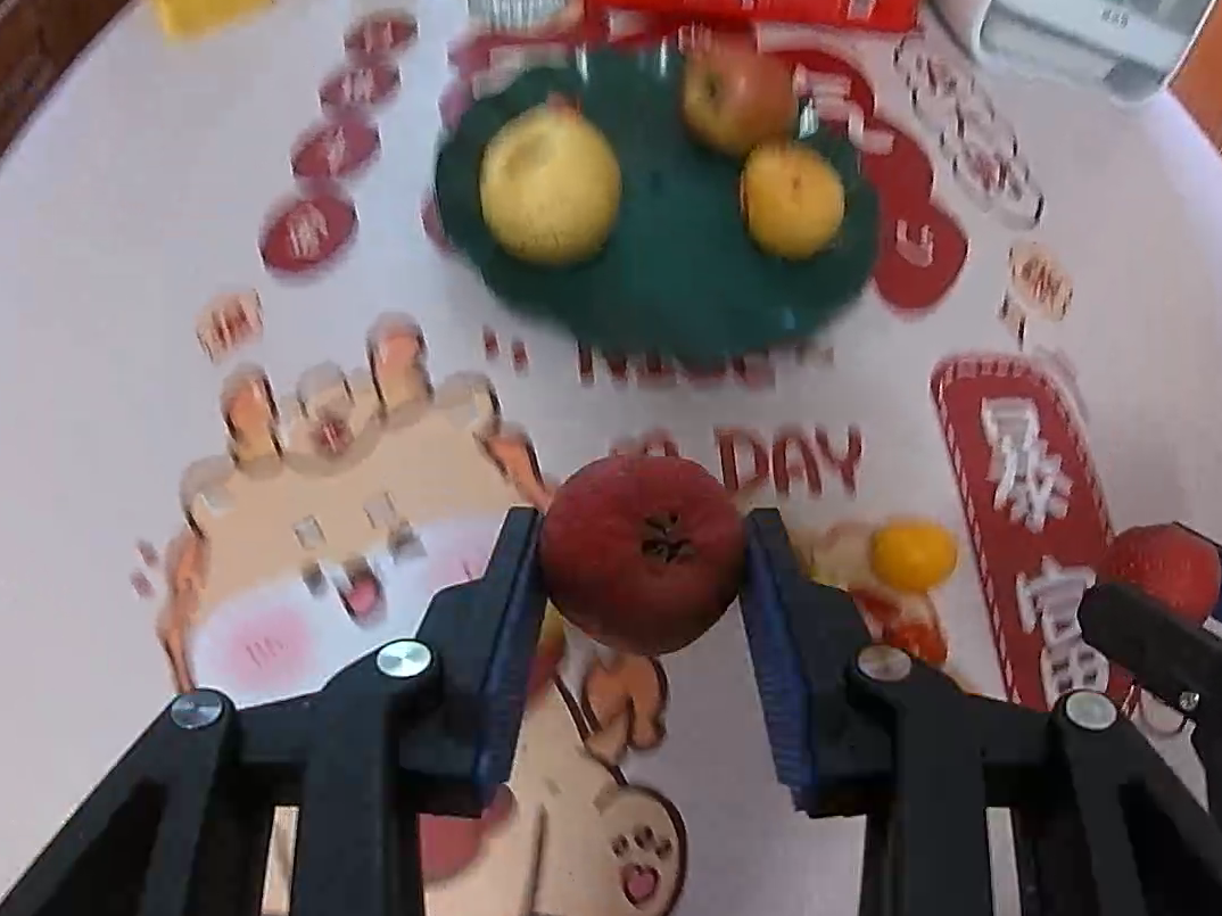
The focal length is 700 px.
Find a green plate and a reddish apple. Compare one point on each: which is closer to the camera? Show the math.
Green plate: at (683, 288), depth ~ 34.2 cm
Reddish apple: at (638, 535), depth ~ 10.4 cm
Depths: 10.4 < 34.2
Answer: reddish apple
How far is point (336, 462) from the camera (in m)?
0.277
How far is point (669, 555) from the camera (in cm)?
10.4
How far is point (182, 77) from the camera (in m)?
0.417
